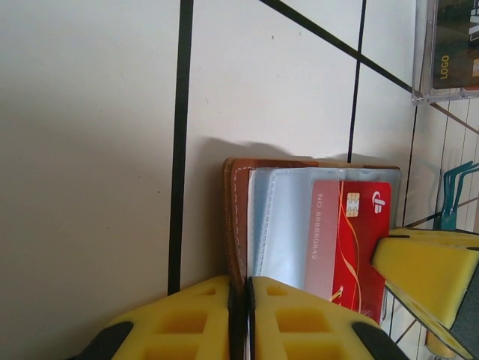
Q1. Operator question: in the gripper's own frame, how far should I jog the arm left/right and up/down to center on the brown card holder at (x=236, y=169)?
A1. Left 0.2 centimetres / up 3.8 centimetres

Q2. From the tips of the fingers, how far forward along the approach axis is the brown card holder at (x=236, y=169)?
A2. 0.9 centimetres

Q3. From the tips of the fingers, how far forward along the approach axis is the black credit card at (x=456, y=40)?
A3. 15.0 centimetres

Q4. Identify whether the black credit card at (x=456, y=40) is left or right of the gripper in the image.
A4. Right

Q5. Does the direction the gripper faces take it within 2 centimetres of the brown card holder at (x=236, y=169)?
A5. Nope

